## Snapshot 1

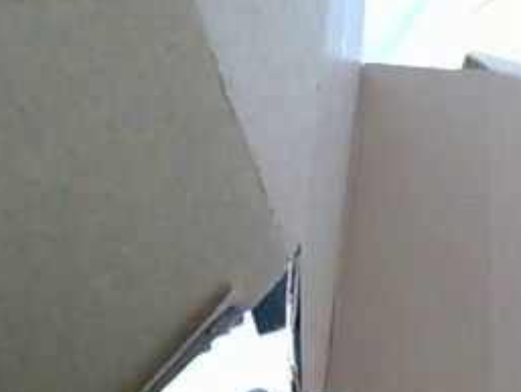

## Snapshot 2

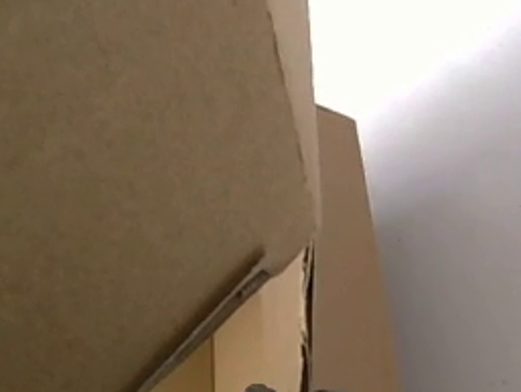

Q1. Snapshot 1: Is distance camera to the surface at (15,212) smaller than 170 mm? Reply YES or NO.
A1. YES.

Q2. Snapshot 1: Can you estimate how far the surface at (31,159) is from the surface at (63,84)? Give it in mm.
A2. 10 mm.

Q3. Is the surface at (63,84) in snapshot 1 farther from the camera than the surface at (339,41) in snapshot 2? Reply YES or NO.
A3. NO.

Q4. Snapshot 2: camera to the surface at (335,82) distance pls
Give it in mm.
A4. 508 mm.

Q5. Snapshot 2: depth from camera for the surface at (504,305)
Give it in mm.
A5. 336 mm.

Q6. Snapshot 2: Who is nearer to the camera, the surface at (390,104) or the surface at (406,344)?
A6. The surface at (406,344).

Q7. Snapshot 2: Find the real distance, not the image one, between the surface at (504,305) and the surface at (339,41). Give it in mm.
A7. 241 mm.

